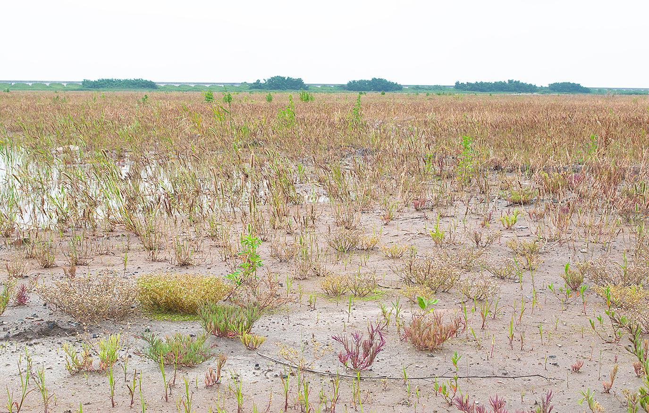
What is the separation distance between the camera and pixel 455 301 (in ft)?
12.3

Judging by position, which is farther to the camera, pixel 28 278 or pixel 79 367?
pixel 28 278

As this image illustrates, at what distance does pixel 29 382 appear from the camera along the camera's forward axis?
2.63 m

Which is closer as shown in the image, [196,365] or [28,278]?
[196,365]

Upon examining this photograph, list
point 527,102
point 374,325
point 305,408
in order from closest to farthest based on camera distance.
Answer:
1. point 305,408
2. point 374,325
3. point 527,102

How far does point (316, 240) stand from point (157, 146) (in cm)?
738

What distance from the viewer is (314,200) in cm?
682

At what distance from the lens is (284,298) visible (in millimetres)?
3654

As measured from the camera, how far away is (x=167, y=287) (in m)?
3.49

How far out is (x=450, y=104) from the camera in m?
21.4

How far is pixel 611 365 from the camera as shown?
2777 mm

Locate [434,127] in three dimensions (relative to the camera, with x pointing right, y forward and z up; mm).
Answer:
(2631, 11398, 1894)

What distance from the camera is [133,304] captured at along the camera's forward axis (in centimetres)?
369

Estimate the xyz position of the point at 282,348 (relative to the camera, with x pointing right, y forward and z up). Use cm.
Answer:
(-26, 296, -88)

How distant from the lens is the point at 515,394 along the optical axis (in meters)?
2.54

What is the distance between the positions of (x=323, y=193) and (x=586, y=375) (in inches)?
200

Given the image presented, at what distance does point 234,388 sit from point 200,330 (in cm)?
79

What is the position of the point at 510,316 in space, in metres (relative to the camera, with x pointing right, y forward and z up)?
(1.36, 3.46, -0.80)

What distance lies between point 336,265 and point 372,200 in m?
2.42

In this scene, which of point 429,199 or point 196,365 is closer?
point 196,365

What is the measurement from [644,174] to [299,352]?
565 centimetres

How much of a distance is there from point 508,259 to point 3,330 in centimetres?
414

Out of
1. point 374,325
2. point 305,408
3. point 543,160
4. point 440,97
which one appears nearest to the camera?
point 305,408
